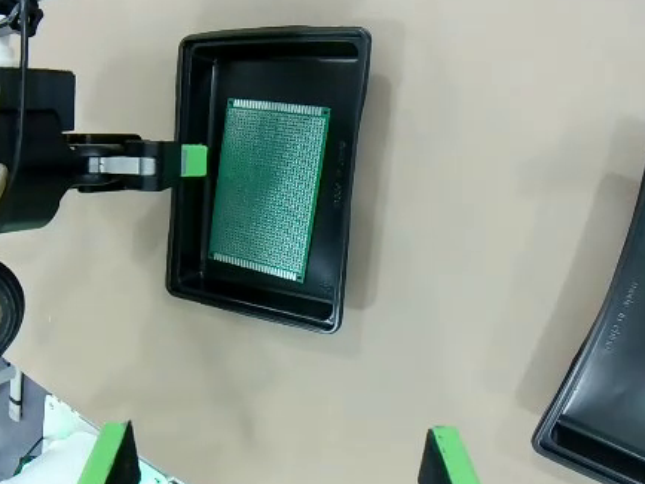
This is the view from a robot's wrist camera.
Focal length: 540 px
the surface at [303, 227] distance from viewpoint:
36.2 cm
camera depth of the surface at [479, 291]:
32.4 cm
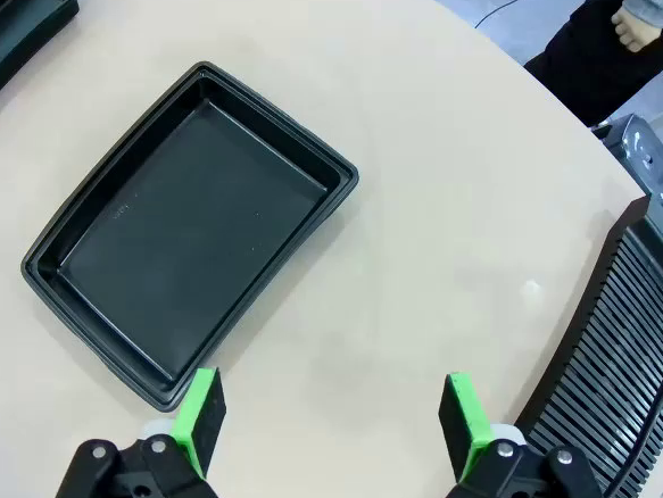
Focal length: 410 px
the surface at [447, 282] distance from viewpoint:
28.4 cm
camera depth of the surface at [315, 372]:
25.6 cm
